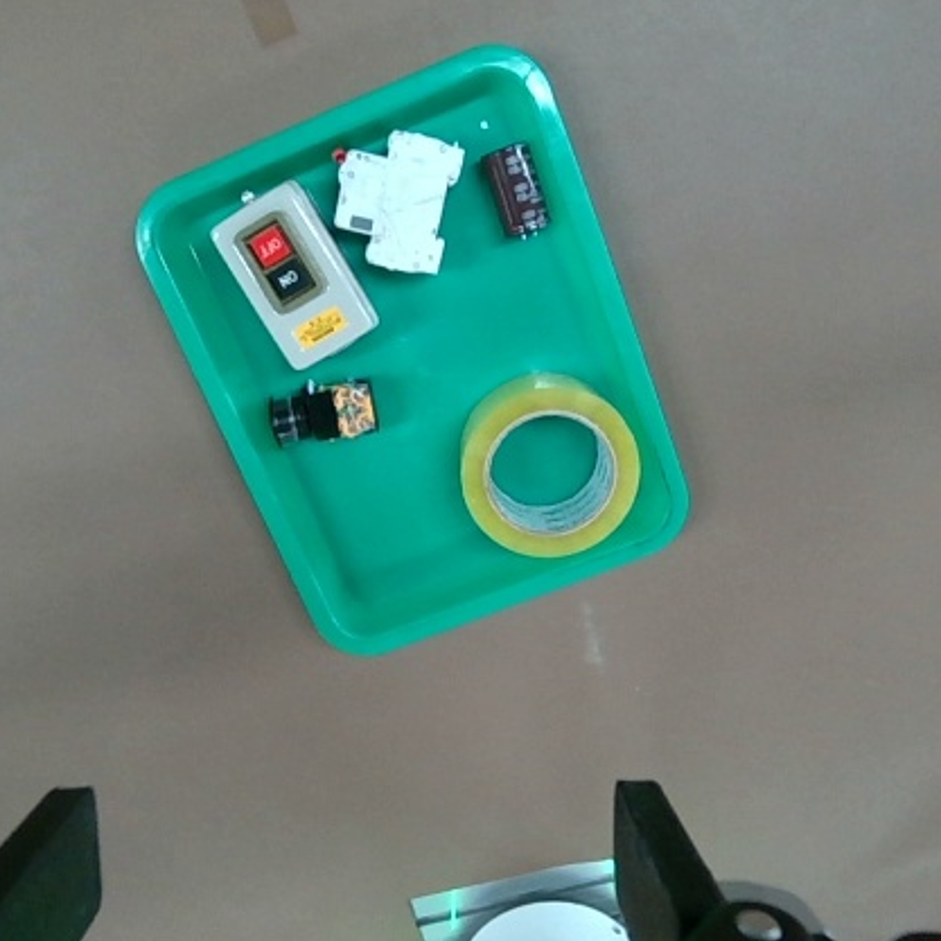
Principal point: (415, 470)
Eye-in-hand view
What would the camera-frame (x right, y down, z forward) coordinates of the tape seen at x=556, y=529 be, in cm, if you shifted the origin to the gripper's fingertips? -> [10.1, -2.4, 40.1]
